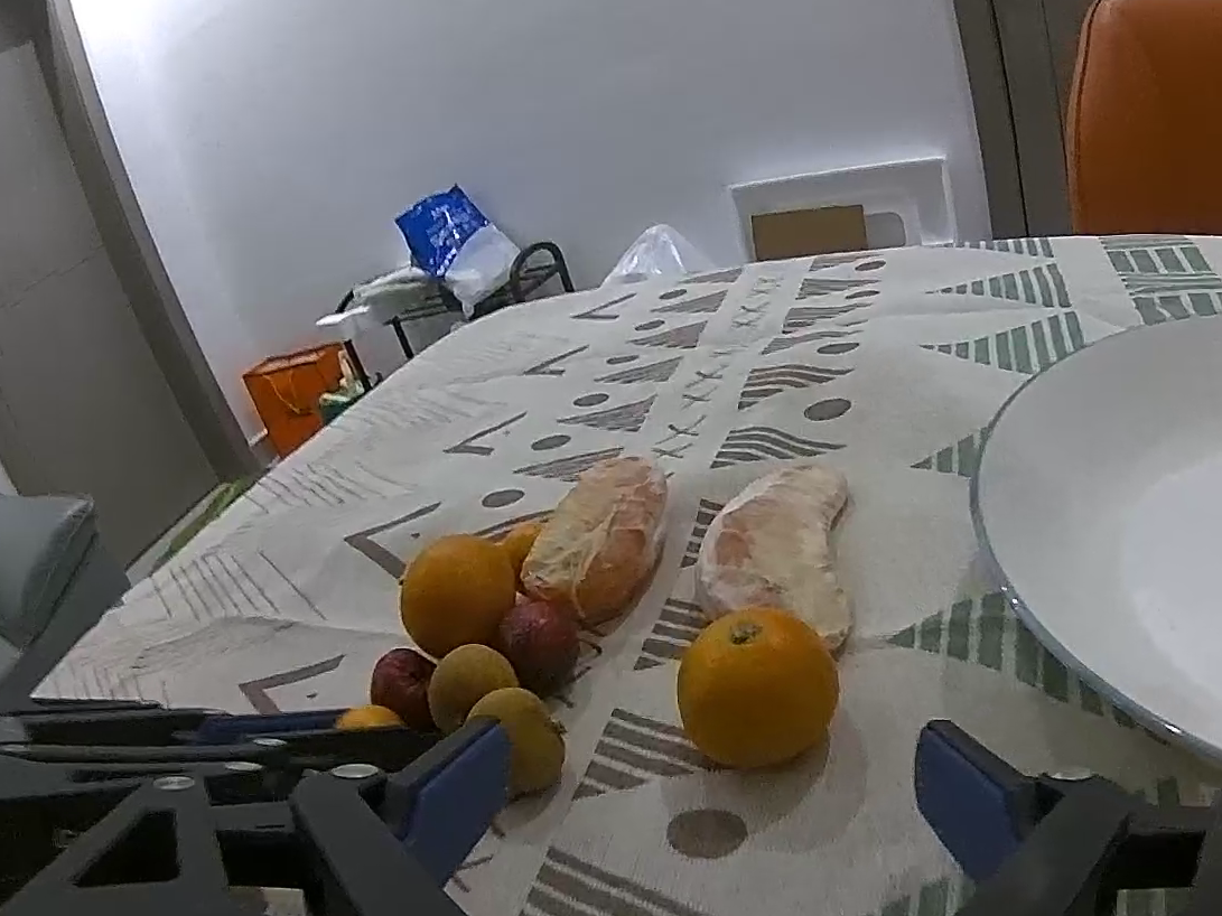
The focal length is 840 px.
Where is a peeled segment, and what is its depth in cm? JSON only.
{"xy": [764, 555], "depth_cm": 23.9}
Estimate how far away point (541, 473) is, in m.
0.343
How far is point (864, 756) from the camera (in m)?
0.190
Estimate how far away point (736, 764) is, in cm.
19.2
